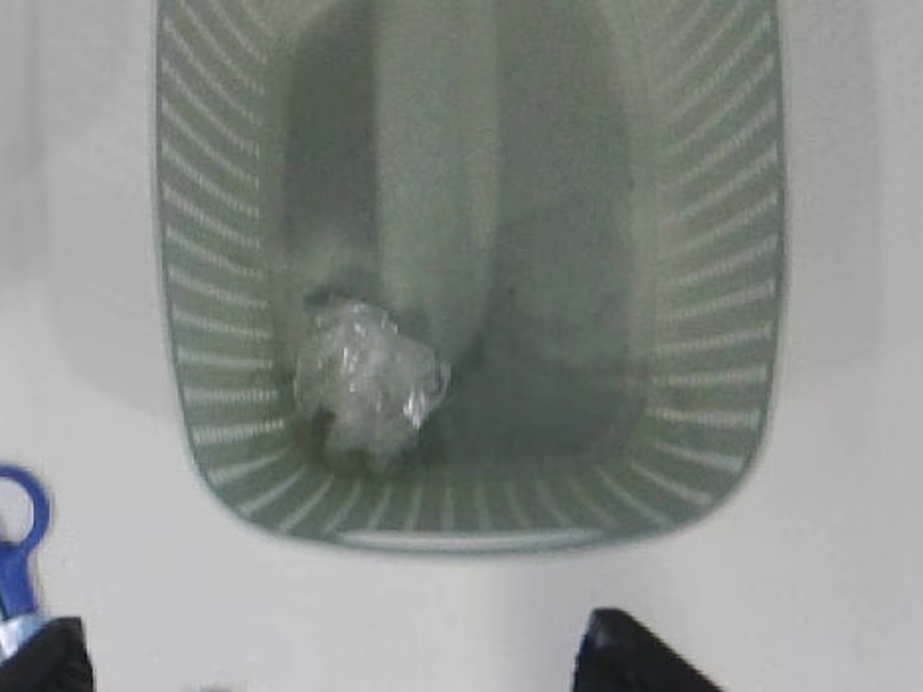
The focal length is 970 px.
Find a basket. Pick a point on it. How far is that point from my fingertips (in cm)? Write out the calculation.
Where the fingertips would meet: at (328, 640), depth ≈ 12.1 cm
Basket: at (690, 319), depth ≈ 29.7 cm
Ahead = object depth - fingertip depth = 29.7 - 12.1 = 17.6 cm
Right of the fingertips ≈ 10.9 cm
Down from the fingertips ≈ -6.1 cm
Distance = √(ahead² + right² + down²) = √(17.6² + 10.9² + (-6.1)²) = 21.6 cm
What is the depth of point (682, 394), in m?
0.29
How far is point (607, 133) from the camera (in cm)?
32.7
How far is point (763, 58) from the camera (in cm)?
25.0
